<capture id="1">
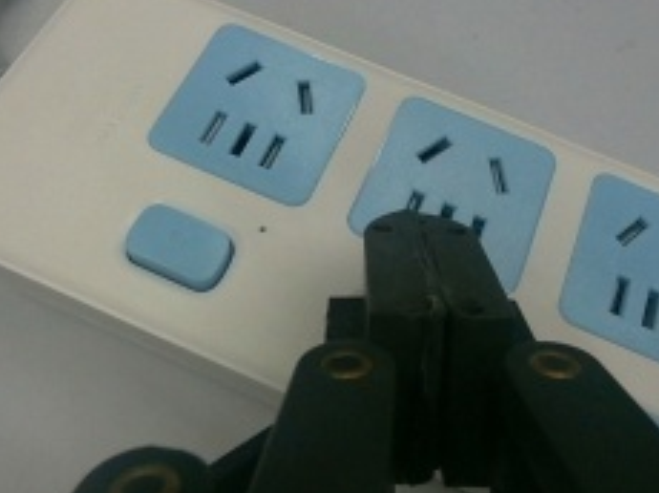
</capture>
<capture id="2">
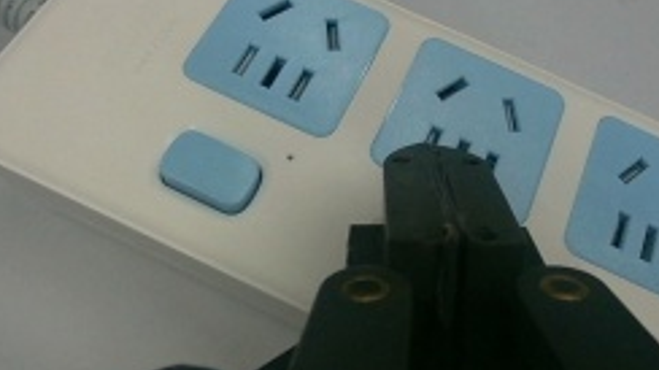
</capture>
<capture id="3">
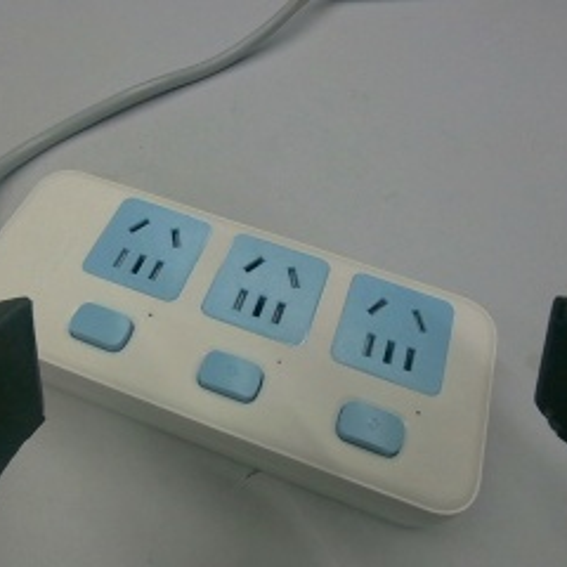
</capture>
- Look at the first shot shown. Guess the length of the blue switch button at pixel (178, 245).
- ~1.9 cm
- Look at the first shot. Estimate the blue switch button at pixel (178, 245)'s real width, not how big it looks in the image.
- ~1.2 cm
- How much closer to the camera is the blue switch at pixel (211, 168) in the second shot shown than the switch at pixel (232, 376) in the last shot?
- 3.8 cm
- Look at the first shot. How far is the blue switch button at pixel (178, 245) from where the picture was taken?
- ~11.1 cm
